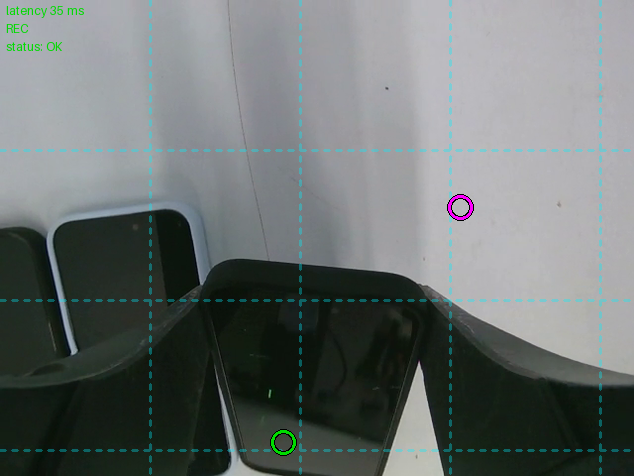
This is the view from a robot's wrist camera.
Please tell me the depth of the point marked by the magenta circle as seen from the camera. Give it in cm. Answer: 19.9
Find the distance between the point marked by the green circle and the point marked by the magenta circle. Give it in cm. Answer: 13.9
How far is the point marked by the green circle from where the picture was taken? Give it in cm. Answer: 15.9
